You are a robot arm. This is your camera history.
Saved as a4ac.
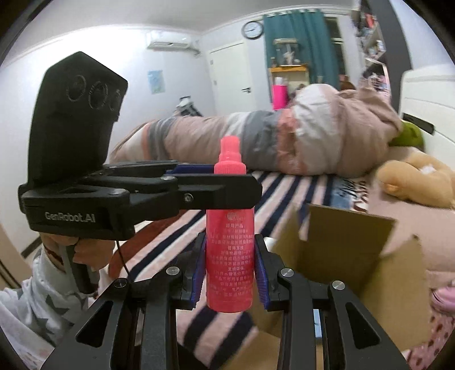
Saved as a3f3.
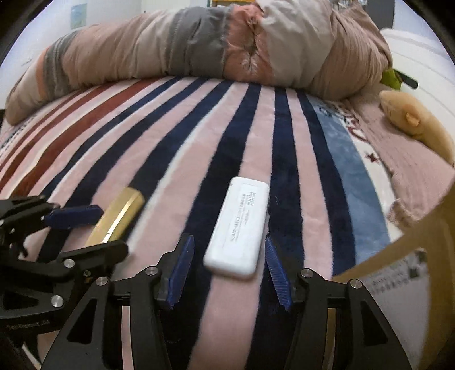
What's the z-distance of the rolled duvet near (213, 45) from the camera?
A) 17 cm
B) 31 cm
B
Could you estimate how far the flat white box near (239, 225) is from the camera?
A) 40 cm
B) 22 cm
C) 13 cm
C
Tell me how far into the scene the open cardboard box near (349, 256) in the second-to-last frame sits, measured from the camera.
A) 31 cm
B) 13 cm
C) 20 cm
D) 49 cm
C
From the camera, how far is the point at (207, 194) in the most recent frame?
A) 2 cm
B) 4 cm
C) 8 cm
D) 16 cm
D
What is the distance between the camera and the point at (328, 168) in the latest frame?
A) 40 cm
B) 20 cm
B
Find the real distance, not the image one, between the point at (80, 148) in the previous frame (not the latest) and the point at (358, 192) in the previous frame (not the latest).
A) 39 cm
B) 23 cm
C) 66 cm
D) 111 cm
C
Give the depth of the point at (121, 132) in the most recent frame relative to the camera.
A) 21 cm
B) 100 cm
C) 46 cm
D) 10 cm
A
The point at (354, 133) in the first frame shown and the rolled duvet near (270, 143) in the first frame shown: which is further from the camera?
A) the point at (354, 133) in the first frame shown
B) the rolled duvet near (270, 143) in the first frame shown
B
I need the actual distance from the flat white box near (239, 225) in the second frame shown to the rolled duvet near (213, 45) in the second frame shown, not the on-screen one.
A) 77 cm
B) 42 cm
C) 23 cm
B
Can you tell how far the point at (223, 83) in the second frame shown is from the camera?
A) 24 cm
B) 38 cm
B
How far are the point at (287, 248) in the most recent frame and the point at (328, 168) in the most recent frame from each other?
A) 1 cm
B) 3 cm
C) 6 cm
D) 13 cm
D
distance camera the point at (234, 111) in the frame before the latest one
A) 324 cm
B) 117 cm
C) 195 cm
A
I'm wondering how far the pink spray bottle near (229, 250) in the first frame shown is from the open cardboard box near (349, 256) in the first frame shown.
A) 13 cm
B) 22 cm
B
